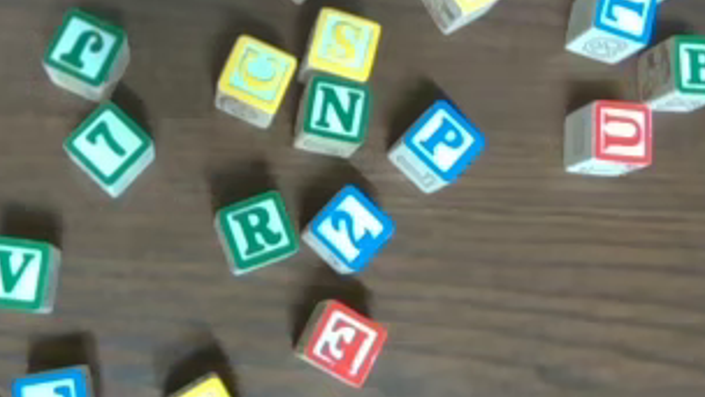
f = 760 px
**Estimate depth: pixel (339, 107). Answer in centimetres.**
The camera's distance to pixel (339, 107) comes out to 35.8 cm.

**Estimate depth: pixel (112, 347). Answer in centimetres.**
The camera's distance to pixel (112, 347) comes out to 34.6 cm.

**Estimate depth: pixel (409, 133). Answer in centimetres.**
The camera's distance to pixel (409, 133) comes out to 36.5 cm.

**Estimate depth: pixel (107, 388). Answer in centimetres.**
The camera's distance to pixel (107, 388) comes out to 34.2 cm.

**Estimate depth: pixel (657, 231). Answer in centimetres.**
The camera's distance to pixel (657, 231) comes out to 41.8 cm.

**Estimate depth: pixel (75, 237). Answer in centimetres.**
The camera's distance to pixel (75, 237) comes out to 35.0 cm.

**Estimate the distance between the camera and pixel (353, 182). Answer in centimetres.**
Measured from the camera, pixel (353, 182) is 38.5 cm away.

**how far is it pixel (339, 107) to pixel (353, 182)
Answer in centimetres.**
Between pixel (339, 107) and pixel (353, 182), the distance is 4.4 cm.

